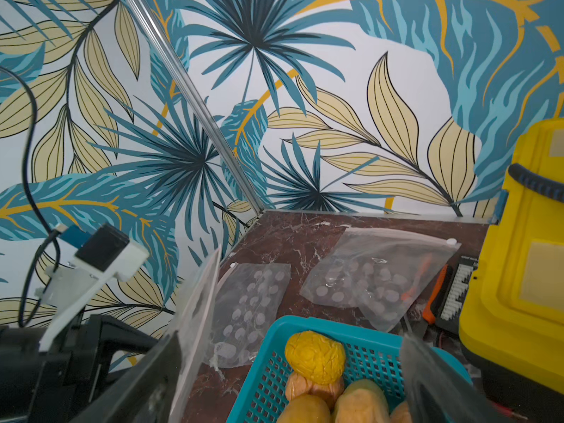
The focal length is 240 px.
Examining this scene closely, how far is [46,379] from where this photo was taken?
0.16 meters

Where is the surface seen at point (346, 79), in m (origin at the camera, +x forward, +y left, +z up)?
(0.492, -0.136, 0.260)

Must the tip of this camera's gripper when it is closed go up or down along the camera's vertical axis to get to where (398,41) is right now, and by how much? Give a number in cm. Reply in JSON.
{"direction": "up", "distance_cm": 32.7}

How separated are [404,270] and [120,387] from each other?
0.48 metres

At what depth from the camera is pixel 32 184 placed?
530mm

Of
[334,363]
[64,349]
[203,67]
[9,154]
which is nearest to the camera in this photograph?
[64,349]

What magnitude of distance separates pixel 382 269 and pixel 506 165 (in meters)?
0.29

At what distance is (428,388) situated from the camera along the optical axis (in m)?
0.08

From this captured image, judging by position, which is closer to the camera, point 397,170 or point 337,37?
point 337,37

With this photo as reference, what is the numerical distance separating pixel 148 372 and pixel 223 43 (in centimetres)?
69.9

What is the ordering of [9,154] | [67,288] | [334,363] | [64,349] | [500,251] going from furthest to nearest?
1. [9,154]
2. [334,363]
3. [500,251]
4. [67,288]
5. [64,349]

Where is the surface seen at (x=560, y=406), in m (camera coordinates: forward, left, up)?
(0.192, -0.231, -0.151)

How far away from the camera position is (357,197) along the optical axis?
2.176 feet

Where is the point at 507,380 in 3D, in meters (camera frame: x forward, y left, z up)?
(0.218, -0.212, -0.148)

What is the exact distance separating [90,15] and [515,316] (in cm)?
93.1

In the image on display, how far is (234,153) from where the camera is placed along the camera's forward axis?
0.86 metres

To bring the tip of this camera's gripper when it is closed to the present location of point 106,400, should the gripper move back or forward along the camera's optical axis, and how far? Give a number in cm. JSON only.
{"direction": "back", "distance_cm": 3.1}

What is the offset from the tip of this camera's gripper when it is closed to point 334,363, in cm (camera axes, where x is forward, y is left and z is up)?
(21.2, -6.5, -13.4)

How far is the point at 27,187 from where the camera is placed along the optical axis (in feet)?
1.70

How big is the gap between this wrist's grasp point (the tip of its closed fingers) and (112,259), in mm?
185

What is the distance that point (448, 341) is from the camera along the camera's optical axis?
0.35 metres

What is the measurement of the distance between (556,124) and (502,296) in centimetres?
29.1

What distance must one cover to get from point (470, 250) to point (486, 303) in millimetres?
285

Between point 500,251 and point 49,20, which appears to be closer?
point 500,251

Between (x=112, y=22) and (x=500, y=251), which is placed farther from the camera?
(x=112, y=22)

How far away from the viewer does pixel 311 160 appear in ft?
2.23

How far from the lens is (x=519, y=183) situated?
0.916 ft
